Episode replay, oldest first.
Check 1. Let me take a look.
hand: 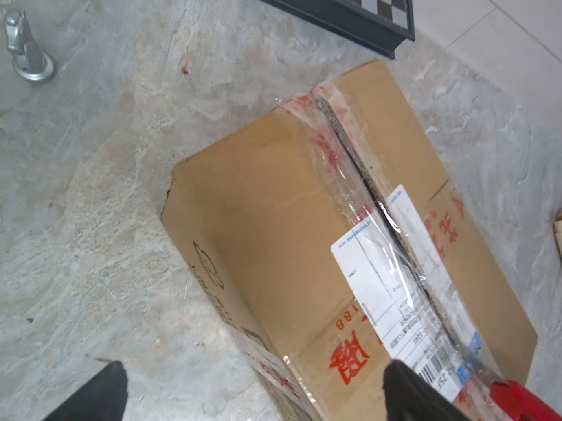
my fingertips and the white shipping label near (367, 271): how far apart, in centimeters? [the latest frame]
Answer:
12.2 cm, roughly.
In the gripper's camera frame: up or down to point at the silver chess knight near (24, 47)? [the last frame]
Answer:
Go up to aim at the silver chess knight near (24, 47).
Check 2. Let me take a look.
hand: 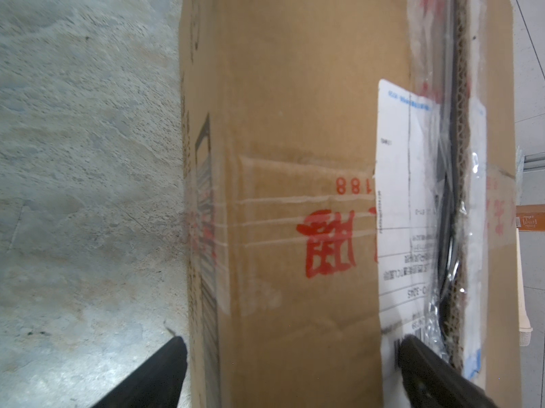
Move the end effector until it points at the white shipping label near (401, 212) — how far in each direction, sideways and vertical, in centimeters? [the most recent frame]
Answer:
Move 4.4 cm to the right and 5.0 cm up.
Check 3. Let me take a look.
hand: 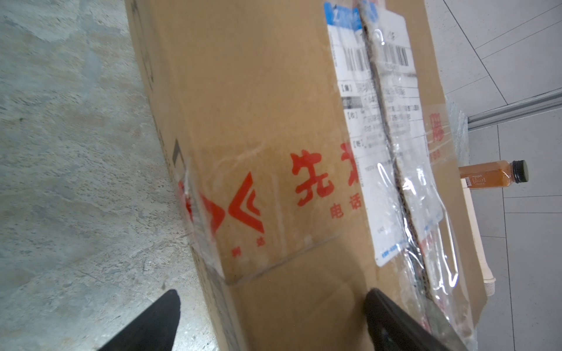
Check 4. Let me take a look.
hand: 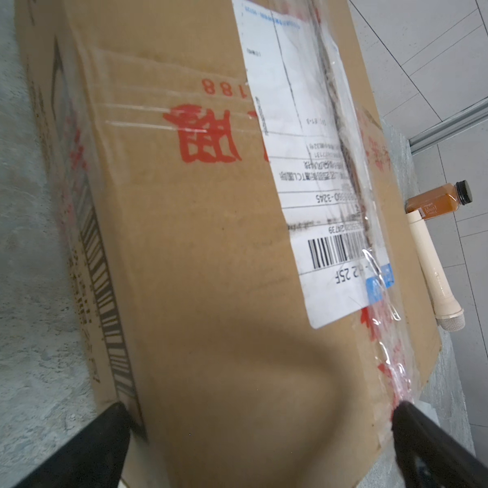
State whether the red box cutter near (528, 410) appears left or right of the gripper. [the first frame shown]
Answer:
Right, that's it.
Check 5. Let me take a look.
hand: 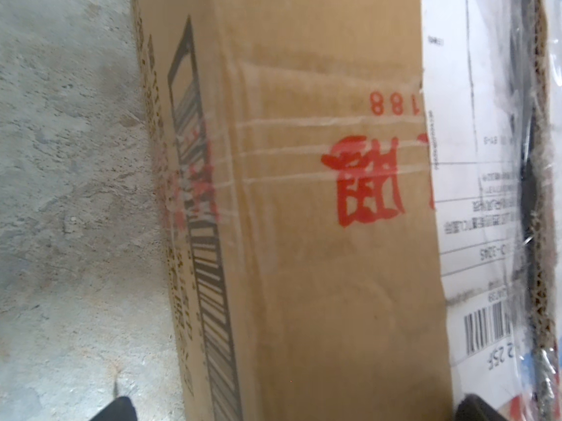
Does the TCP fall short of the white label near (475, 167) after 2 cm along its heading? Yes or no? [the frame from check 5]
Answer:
yes
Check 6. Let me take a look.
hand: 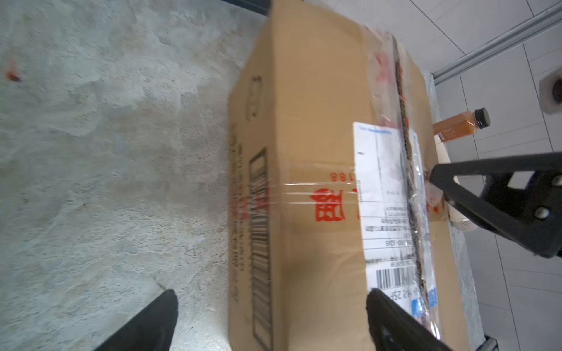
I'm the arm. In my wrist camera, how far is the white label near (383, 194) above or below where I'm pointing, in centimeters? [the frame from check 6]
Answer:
2.2 cm up in the tool frame.
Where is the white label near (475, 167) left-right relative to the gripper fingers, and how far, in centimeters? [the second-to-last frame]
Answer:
About 5.5 cm to the right.
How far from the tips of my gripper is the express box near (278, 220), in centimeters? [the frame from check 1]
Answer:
Estimated at 9.4 cm.
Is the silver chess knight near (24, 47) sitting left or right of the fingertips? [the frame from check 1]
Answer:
Going by the photo, left.
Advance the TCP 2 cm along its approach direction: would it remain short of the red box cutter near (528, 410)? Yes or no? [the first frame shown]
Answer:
yes
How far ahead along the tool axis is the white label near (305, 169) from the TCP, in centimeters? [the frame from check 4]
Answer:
The white label near (305, 169) is 5.6 cm ahead.
